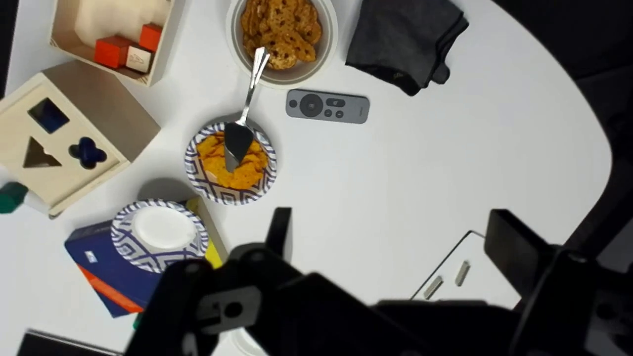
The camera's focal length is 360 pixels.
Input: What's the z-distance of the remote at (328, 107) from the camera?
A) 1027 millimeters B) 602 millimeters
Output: B) 602 millimeters
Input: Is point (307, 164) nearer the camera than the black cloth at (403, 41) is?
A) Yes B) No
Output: B) No
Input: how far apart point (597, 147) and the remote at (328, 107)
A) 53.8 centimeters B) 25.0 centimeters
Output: A) 53.8 centimeters
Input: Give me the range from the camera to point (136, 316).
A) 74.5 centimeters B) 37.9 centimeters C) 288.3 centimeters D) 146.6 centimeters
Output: A) 74.5 centimeters
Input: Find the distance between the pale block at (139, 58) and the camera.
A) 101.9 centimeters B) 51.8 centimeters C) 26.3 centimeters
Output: B) 51.8 centimeters
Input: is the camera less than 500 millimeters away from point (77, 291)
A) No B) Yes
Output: A) No
